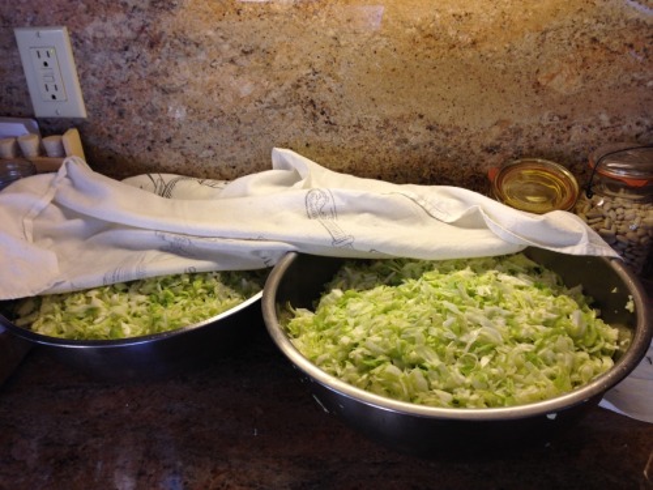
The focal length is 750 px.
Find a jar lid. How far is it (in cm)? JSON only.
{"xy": [534, 186], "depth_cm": 87.4}
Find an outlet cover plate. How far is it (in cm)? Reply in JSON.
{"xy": [50, 72], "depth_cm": 90.9}
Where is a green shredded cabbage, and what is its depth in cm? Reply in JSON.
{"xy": [455, 332], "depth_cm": 71.5}
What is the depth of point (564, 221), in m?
0.772
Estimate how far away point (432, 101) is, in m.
0.870
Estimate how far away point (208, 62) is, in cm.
88.5
